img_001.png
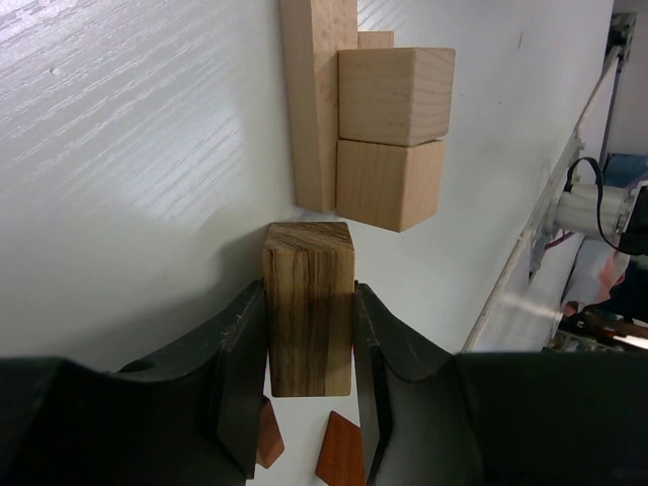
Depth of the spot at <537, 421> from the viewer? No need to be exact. Approximately 30 mm.
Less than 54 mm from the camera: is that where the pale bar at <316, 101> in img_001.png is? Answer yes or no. no
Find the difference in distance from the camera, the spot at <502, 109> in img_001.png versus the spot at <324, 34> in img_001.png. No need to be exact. Roughly 178 mm.
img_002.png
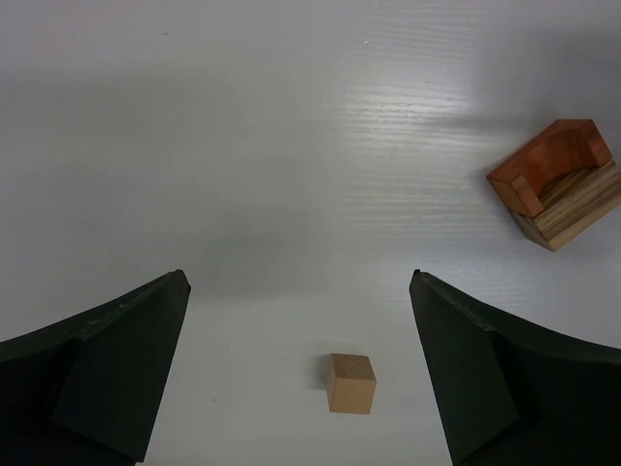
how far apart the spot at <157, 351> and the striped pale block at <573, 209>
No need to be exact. It comes to 248 mm.
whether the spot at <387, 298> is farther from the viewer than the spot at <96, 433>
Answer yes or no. yes
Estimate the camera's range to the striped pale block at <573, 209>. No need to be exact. The striped pale block at <573, 209> sits about 236 mm away.
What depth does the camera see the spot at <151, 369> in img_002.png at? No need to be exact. The camera is 119 mm from the spot at <151, 369> in img_002.png.
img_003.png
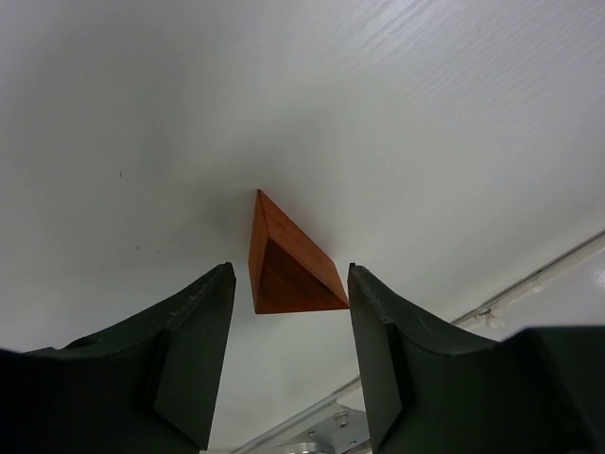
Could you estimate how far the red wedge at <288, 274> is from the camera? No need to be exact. It's roughly 138 mm from the lens.
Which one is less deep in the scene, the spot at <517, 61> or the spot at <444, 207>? The spot at <517, 61>, by the look of it.
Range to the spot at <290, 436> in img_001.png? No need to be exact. 196 mm, roughly.
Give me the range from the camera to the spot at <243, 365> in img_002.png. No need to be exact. Somewhere near 283 mm.
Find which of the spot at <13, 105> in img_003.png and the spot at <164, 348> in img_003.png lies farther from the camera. The spot at <13, 105> in img_003.png is the more distant one.
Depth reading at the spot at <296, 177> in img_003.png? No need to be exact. 144 mm or so.
